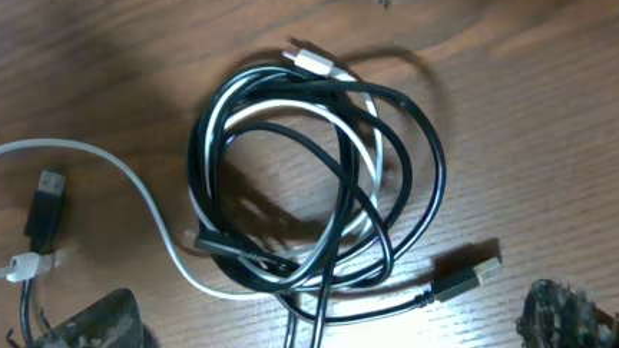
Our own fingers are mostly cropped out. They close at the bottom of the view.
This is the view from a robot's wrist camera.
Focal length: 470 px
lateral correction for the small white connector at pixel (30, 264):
Left.
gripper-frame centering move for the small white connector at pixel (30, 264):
Left 16.5 cm; down 8.7 cm.
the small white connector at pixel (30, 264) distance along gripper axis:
14.2 cm.
